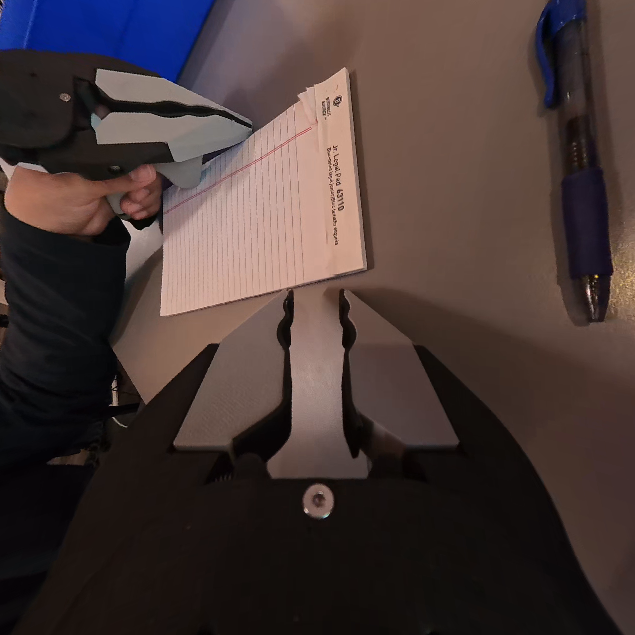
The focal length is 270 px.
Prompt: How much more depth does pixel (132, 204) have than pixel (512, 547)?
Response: My estimate is 185 millimetres.

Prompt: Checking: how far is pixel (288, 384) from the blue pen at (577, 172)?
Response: Straight line: 129 millimetres.

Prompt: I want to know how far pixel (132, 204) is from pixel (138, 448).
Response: Straight line: 241 millimetres.

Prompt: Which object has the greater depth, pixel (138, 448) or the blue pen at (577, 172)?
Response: The blue pen at (577, 172) is deeper.

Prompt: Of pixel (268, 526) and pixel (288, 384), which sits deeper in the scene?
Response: Pixel (288, 384) is further away.

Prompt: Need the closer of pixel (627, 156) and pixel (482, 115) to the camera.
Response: Pixel (627, 156) sits closer.

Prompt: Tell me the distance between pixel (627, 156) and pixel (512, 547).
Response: It comes to 138 millimetres.

